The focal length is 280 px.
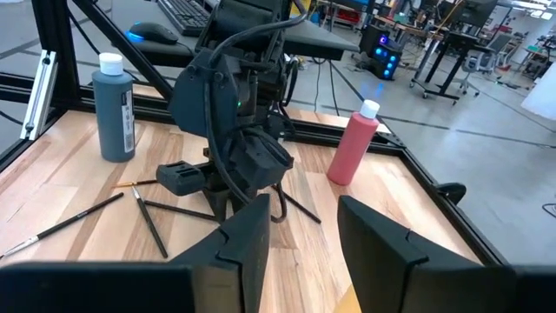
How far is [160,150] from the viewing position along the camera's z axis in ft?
1.630

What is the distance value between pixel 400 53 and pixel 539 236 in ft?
10.651

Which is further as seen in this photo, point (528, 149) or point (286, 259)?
point (528, 149)

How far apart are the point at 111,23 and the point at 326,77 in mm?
3750

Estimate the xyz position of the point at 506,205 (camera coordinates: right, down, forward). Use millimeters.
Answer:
(1918, 403, 2348)

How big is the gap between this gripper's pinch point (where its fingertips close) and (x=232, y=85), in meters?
0.165

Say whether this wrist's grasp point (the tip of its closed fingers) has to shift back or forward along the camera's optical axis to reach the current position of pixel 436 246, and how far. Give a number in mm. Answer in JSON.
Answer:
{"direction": "back", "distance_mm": 43}

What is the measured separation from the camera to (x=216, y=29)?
29.3 centimetres

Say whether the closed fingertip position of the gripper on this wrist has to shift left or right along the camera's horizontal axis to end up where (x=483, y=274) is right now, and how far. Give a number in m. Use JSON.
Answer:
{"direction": "right", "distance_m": 0.020}

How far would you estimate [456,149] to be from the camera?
9.925 feet

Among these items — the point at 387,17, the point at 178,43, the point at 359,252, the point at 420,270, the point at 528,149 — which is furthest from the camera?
the point at 387,17

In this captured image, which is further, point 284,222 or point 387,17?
point 387,17

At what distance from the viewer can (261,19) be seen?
0.292 meters

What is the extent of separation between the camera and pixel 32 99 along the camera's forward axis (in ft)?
1.481

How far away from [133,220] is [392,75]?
4938mm

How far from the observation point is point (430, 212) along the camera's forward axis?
54.3 cm

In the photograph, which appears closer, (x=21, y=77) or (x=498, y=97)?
(x=21, y=77)

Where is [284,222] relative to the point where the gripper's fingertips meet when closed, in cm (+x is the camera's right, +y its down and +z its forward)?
(-0.1, 8.0, 32.2)

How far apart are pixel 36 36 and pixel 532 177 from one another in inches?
205.40

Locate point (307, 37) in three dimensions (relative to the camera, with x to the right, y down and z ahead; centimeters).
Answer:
(9.6, -39.5, 93.1)

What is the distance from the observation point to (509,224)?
213.5 cm

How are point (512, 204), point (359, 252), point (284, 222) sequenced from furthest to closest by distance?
point (512, 204), point (284, 222), point (359, 252)

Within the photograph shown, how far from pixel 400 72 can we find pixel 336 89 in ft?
7.246

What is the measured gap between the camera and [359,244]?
0.085 m

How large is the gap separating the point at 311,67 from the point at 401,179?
387.9 centimetres

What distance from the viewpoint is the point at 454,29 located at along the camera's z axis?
3.900m

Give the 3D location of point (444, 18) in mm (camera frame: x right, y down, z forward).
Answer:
(2342, -1954, 3948)
